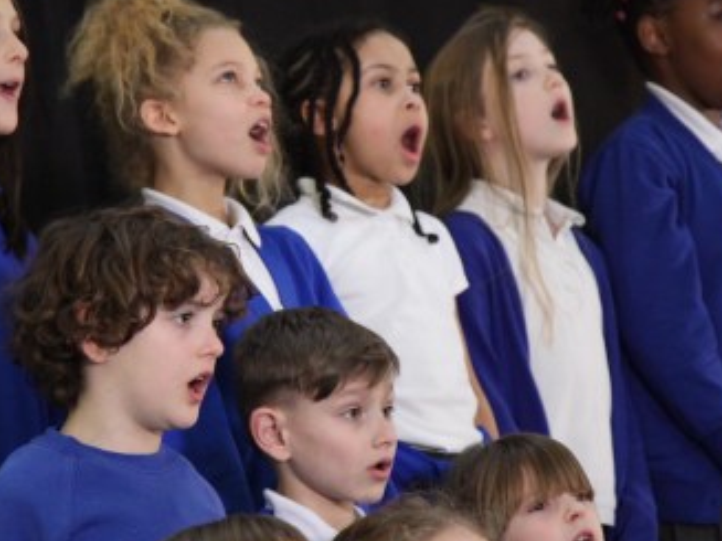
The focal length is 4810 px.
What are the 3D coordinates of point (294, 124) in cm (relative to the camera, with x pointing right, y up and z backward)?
(-11, 24, -794)

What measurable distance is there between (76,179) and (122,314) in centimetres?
221

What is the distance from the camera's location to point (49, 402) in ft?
21.8

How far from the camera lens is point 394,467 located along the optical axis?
7.39m

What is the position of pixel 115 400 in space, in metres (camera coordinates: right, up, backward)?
(-0.31, -0.17, -6.11)

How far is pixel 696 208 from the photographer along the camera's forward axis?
8508mm

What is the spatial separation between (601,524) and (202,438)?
42.1 inches

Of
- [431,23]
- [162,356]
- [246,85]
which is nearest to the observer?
[162,356]

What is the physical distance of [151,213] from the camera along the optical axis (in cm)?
636

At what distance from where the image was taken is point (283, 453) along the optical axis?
6664 millimetres

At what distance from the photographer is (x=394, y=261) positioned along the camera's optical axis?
760 cm

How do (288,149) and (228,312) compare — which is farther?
(288,149)

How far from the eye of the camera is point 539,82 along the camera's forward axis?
8.30 m

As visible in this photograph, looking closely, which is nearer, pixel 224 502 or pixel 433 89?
pixel 224 502

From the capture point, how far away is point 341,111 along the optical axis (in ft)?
25.7

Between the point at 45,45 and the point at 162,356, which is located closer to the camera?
the point at 162,356

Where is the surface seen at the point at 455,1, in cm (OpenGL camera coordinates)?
(19, 53, -954)

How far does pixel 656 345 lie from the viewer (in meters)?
8.21

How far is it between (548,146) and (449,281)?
0.64 metres

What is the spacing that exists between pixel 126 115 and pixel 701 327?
128cm

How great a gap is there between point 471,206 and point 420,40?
1274 mm

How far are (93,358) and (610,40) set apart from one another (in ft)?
13.3

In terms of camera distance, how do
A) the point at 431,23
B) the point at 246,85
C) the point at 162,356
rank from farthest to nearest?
1. the point at 431,23
2. the point at 246,85
3. the point at 162,356
